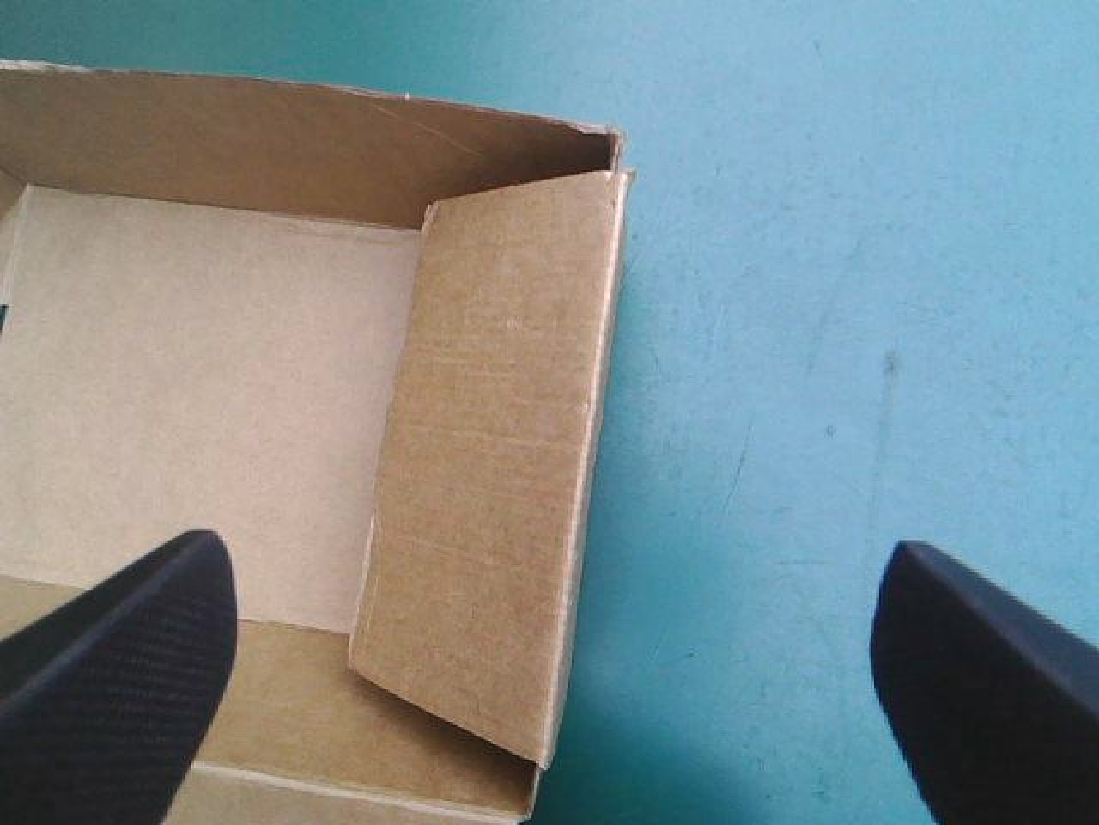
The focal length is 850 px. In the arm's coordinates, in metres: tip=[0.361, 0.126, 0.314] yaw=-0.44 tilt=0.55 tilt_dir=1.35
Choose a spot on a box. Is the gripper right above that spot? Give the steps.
Box: at (311, 313)
Where the gripper would land: (619, 547)
Offset right in the image ~ -0.137 m
Offset up in the image ~ 0.098 m
Image right, in the arm's axes = (cos(yaw), sin(yaw)) = (cos(-0.44), sin(-0.44)) = (0.905, -0.426)
Image up, in the arm's axes = (-sin(yaw), cos(yaw)) = (0.426, 0.905)
Move = offset right * image right + offset up * image up = -0.137 * (0.905, -0.426) + 0.098 * (0.426, 0.905) = (-0.082, 0.147) m
New position = tip + move = (0.361, 0.126) + (-0.082, 0.147) = (0.279, 0.273) m
Length of the move = sqrt((-0.082)**2 + 0.147**2) = 0.168 m
Lined up (within 0.02 m)? 0.168 >= 0.02, so no
